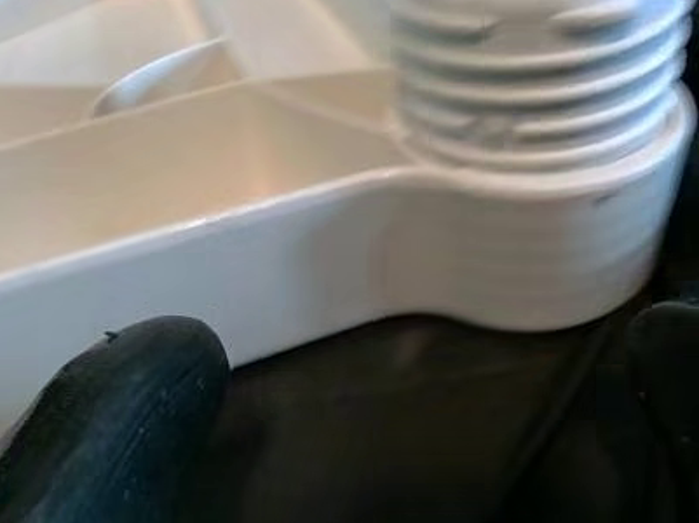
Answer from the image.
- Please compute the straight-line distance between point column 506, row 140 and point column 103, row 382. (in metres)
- 0.066 m.
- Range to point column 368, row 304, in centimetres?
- 13.0 cm.
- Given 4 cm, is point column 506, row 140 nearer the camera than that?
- No.
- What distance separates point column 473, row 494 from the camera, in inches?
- 4.0 in.
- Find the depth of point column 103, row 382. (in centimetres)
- 7.4 cm.
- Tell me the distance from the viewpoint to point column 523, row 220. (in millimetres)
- 110 mm.
